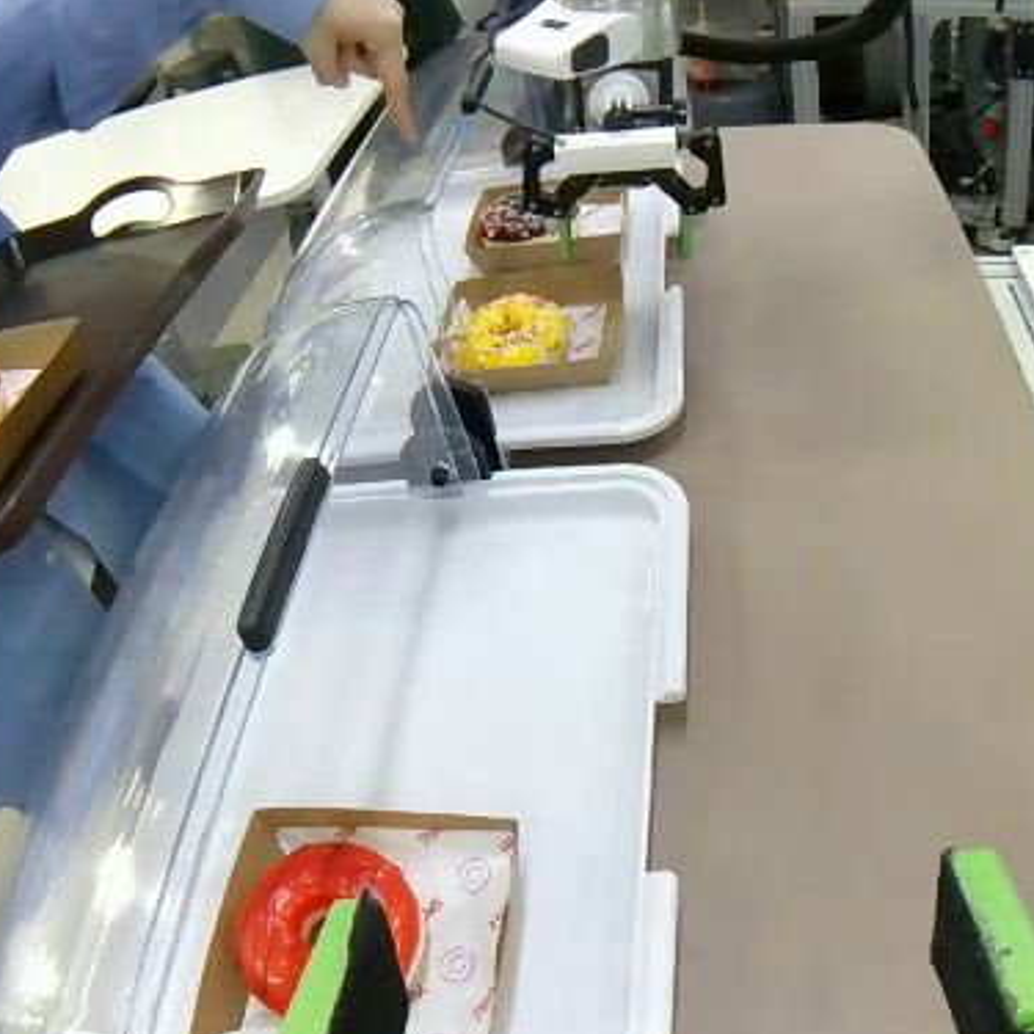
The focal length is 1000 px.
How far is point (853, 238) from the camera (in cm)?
90.0
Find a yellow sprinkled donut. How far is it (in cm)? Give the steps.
Pixel: (517, 329)
Edge pixels: (461, 332), (569, 332)
Apparent size = 569 − 461 = 108 px
Physical size ≈ 8.7 cm
Distance = focal length × physical size ÷ apparent size = 1000 × 8.7 ÷ 108 = 80.6 cm
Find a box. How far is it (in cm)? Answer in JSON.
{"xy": [580, 288], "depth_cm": 84.0}
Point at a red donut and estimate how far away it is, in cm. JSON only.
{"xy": [296, 891], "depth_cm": 44.2}
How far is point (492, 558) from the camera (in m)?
0.607
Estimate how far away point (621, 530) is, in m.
0.624
